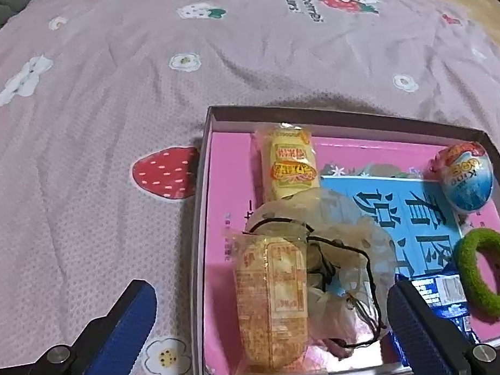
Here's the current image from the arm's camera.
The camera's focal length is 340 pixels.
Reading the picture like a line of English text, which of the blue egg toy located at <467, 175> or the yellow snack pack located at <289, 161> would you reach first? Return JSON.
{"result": "the yellow snack pack"}

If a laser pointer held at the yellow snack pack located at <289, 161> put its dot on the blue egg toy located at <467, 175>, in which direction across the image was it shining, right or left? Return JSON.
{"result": "right"}

